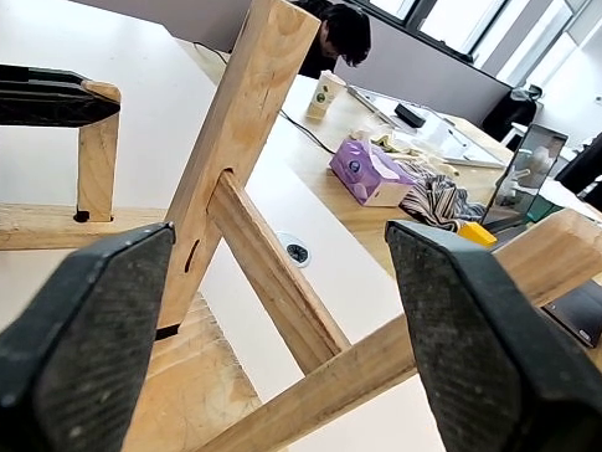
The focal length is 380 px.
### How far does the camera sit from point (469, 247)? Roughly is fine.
Approximately 8 centimetres.

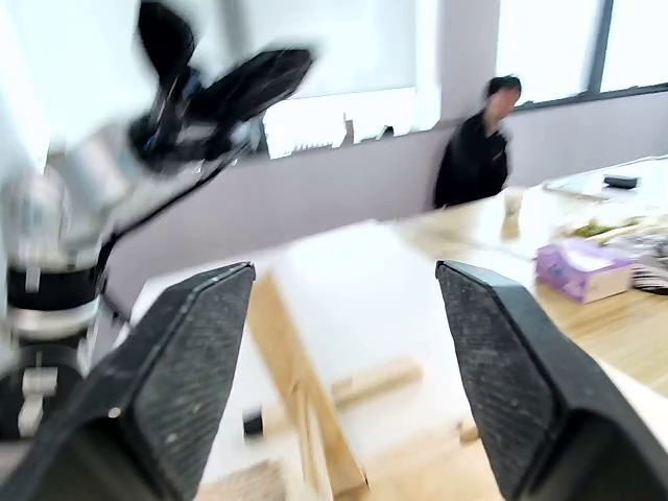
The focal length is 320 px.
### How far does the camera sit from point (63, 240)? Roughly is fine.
Approximately 25 centimetres.

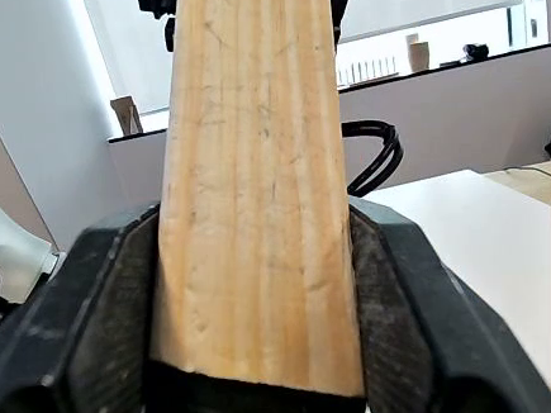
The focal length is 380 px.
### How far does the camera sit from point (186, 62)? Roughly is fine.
Approximately 9 centimetres.

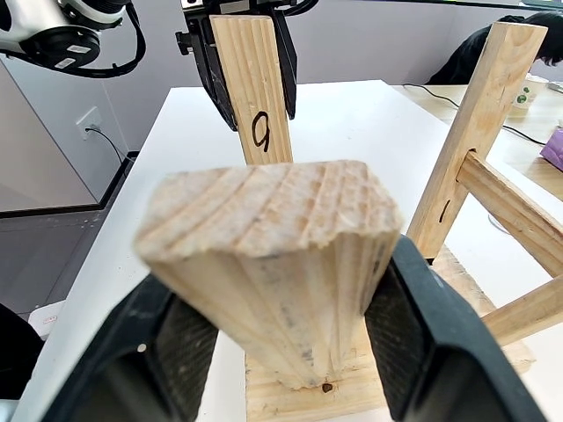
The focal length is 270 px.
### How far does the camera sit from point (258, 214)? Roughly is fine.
Approximately 6 centimetres.

